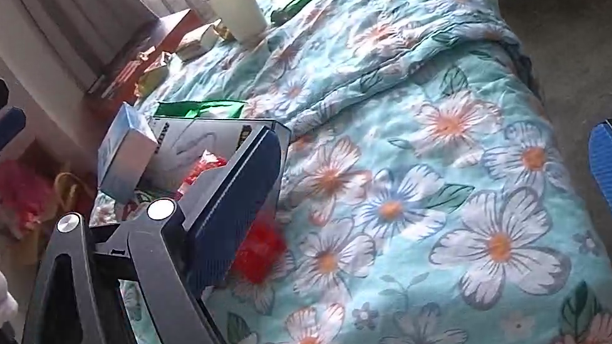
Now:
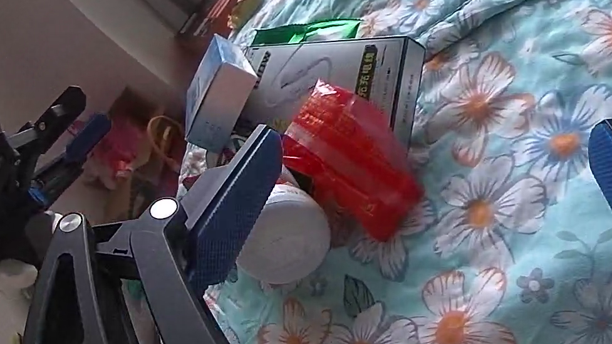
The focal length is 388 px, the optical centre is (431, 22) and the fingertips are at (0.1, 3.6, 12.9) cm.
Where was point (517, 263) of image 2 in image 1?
[353, 299]
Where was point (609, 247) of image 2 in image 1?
[421, 287]
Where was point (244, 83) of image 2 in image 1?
[147, 148]
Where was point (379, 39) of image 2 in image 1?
[256, 121]
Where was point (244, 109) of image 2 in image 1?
[146, 170]
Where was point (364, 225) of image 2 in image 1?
[242, 271]
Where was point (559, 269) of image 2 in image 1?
[382, 303]
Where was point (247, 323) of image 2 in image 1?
out of view
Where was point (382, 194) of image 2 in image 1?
[254, 246]
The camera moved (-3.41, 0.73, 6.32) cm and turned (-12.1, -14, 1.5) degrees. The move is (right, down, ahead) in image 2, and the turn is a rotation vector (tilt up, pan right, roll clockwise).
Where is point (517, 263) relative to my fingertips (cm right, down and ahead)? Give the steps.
Match in image 1: (353, 299)
Lens distortion: too large to triangulate
Depth by eye ≈ 15.6 cm
Right of the camera ≈ 4.1 cm
Down from the camera ≈ 11.5 cm
From the fingertips = (right, down, depth) − fingertips = (4.1, 11.5, 15.6) − (0.1, 3.6, 12.9) = (4.0, 7.9, 2.7) cm
Between the fingers? no
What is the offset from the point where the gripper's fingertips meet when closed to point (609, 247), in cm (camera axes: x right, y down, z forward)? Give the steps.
Match in image 1: (421, 287)
Lens distortion: too large to triangulate
Depth by eye ≈ 13.5 cm
Right of the camera ≈ 7.8 cm
Down from the camera ≈ 9.8 cm
From the fingertips = (right, down, depth) − fingertips = (7.8, 9.8, 13.5) − (0.1, 3.6, 12.9) = (7.7, 6.2, 0.6) cm
Between the fingers? no
